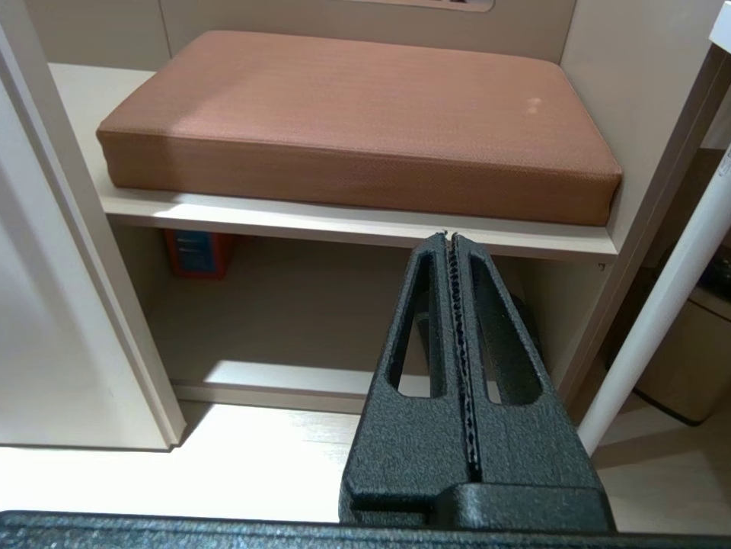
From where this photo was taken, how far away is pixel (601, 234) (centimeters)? 65.3 centimeters
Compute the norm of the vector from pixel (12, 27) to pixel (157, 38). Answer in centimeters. 61.1 centimeters
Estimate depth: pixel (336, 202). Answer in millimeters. 685 millimeters
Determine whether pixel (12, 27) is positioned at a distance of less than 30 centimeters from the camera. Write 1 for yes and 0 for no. 0
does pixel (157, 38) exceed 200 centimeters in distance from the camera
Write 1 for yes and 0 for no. 0
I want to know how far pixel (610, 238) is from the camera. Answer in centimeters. 64.5 centimeters
